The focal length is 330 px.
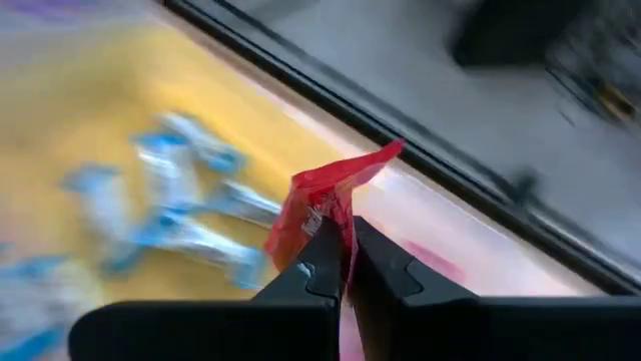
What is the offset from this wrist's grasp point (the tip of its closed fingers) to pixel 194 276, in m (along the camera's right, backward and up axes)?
(-0.106, -0.144, -0.057)

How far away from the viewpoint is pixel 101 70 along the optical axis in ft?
0.963

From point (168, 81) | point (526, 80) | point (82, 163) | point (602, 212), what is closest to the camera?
point (82, 163)

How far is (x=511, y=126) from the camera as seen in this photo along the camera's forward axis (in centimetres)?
192.8

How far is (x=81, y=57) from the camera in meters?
0.273

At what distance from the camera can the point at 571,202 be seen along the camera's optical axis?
5.455ft

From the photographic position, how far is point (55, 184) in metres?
0.271

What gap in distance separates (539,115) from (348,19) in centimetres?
138.2

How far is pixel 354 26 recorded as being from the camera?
216.2 cm

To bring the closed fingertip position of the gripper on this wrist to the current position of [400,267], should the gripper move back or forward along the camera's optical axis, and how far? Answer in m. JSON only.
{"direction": "back", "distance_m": 0.039}

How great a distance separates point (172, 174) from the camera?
0.280 metres

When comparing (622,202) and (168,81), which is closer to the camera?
(168,81)

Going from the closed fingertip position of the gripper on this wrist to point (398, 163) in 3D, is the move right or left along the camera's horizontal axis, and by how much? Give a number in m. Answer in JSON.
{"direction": "right", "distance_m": 0.078}

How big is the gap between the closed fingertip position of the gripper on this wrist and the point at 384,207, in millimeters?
223

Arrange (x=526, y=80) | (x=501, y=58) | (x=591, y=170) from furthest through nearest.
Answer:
(x=526, y=80), (x=501, y=58), (x=591, y=170)

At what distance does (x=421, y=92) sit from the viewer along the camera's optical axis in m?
1.920

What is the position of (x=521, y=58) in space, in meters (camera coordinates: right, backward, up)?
(1.343, -2.135, 0.792)

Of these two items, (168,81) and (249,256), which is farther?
(168,81)

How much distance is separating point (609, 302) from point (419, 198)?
0.312 metres

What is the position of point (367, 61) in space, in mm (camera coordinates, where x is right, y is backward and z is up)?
(298, -1970, 707)

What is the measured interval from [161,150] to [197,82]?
0.291 ft

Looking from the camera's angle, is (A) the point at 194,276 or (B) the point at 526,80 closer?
(A) the point at 194,276

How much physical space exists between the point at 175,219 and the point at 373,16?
2.394m

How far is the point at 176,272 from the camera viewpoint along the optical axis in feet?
0.826

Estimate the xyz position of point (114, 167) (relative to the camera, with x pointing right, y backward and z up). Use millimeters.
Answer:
(-181, -290, 10)

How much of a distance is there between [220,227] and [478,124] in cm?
191.0

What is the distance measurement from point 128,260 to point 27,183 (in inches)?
4.61
